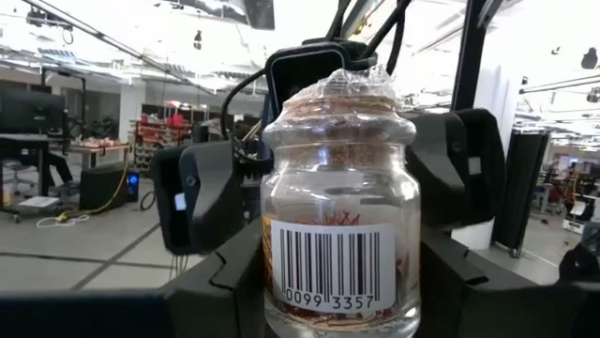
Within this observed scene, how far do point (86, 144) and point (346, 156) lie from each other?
19.812 feet

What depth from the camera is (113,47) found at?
5.137 m

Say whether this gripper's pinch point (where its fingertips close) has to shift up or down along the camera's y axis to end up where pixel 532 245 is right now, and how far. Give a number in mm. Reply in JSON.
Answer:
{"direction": "down", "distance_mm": 1084}

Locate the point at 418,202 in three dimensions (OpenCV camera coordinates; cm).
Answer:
(3.0, 0.8, 7.8)

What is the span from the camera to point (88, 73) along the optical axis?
519.6cm

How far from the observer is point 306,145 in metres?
0.077

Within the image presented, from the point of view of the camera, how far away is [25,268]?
269.4cm

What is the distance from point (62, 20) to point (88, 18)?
0.441m

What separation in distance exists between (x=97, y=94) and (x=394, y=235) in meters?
6.487

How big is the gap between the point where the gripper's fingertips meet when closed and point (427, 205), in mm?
38

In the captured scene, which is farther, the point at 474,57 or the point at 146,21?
the point at 146,21

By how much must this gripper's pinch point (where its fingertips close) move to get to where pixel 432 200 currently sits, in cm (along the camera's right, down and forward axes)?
(3.8, -0.8, 0.3)

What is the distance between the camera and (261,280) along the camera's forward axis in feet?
0.262

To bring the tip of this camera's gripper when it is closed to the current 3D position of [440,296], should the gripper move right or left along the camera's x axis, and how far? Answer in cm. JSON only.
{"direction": "right", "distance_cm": 2.1}

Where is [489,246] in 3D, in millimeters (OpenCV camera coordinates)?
(2728, 1086, 4386)

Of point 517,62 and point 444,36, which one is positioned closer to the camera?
point 517,62

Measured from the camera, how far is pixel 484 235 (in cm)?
430.9

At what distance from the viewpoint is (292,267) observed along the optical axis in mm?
72

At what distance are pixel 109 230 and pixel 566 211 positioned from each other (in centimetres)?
688.7

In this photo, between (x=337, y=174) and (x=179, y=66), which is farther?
(x=179, y=66)

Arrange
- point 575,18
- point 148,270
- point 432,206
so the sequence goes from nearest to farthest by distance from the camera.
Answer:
point 432,206 → point 148,270 → point 575,18

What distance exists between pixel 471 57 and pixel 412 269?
27.87 inches

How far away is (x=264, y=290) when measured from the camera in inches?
3.16

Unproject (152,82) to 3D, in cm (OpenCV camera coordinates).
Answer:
(-271.2, -161.7, 544.2)

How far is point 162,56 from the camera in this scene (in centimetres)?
527.5

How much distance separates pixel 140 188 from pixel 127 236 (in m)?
1.784

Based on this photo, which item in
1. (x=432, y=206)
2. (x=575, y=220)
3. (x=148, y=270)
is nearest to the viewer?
(x=432, y=206)
